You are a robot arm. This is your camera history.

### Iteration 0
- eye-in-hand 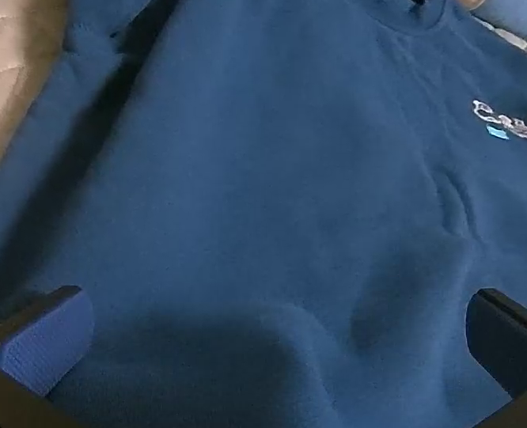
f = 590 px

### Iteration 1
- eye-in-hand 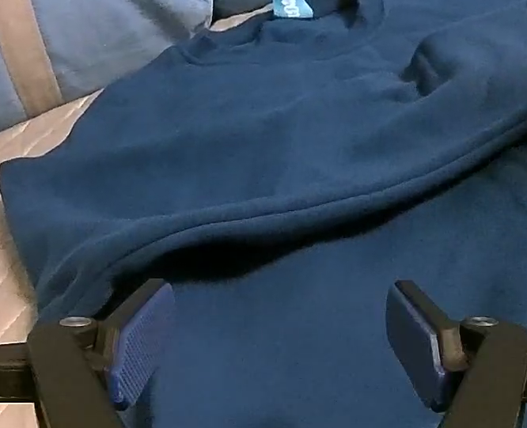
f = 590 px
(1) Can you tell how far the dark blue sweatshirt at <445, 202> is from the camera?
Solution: around 0.27 m
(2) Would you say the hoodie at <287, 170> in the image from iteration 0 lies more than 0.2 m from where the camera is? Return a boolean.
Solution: true
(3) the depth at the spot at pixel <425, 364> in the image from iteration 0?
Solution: around 0.22 m
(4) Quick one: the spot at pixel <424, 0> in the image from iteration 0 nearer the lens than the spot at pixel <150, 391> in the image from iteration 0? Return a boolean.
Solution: false
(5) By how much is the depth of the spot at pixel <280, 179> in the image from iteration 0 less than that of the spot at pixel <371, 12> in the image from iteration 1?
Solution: 0.21 m
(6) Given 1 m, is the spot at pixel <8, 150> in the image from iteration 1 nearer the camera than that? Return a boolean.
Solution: true
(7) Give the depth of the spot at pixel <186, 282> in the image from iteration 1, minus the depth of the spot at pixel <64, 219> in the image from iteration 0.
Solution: 0.08 m
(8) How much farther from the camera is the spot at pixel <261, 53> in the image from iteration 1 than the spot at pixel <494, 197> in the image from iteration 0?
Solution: 0.12 m
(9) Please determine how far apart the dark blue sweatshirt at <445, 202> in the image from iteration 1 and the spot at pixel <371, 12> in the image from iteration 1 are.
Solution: around 0.27 m
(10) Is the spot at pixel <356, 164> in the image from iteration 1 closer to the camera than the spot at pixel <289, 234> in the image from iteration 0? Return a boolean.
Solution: false
